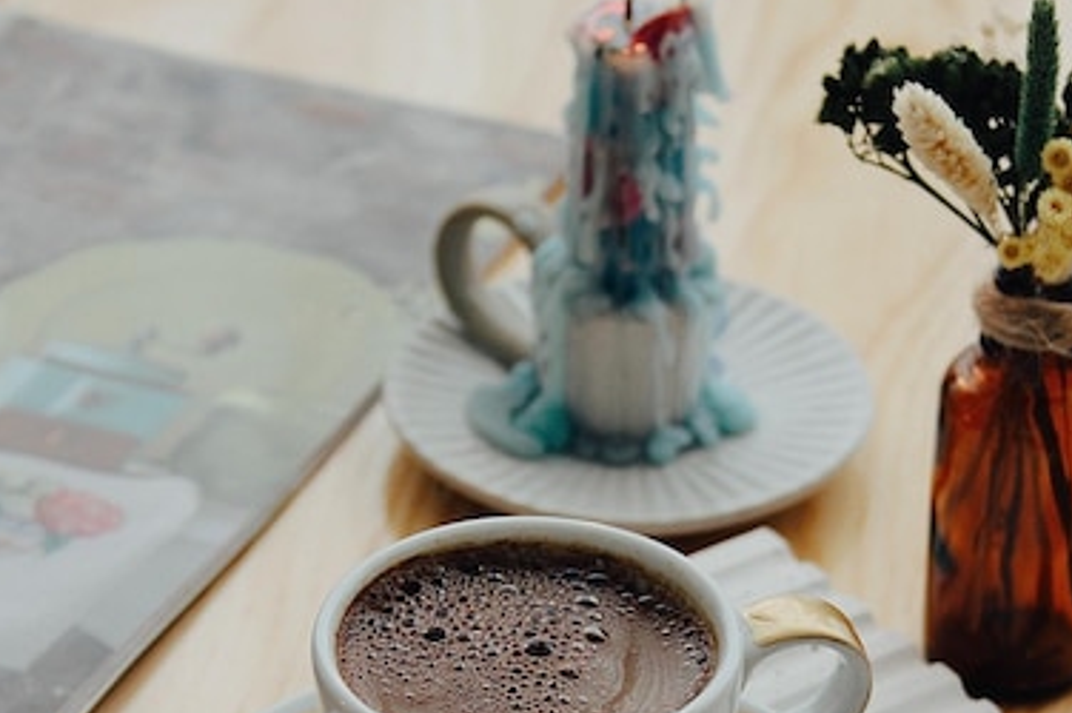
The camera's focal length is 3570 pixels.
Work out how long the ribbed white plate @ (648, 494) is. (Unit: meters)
0.096 meters
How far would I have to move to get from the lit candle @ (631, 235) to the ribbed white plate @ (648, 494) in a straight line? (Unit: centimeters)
5.3 centimeters
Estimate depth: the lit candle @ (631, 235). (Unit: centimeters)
72.1 centimeters
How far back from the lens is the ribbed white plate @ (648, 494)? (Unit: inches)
28.7 inches
